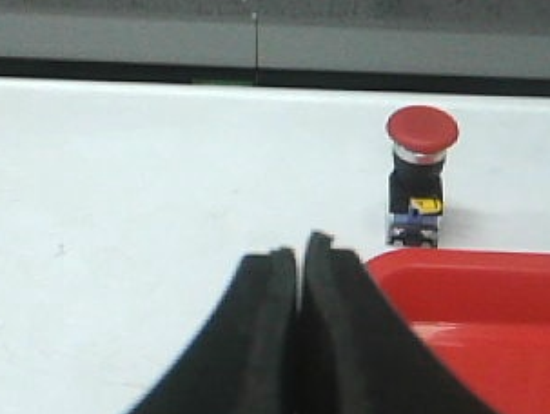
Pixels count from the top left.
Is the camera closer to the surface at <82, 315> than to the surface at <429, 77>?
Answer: Yes.
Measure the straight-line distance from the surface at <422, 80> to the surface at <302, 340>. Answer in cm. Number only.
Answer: 53.4
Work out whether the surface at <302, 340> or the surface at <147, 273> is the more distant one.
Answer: surface at <147, 273>
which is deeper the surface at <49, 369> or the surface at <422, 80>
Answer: surface at <422, 80>
